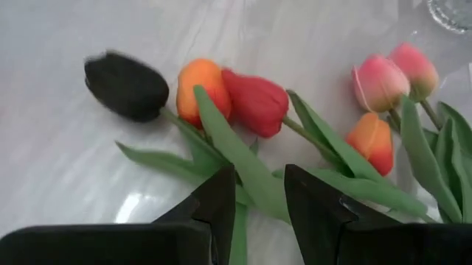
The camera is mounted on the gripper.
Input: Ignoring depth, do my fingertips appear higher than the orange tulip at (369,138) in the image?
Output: no
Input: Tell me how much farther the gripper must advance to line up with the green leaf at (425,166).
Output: approx. 45 mm
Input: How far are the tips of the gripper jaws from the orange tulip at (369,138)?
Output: approx. 87 mm
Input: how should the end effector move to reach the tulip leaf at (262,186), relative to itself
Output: 3 mm to the right, then 17 mm down, then 18 mm forward
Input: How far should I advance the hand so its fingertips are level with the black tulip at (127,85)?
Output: approx. 40 mm
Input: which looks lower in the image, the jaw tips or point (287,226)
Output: point (287,226)
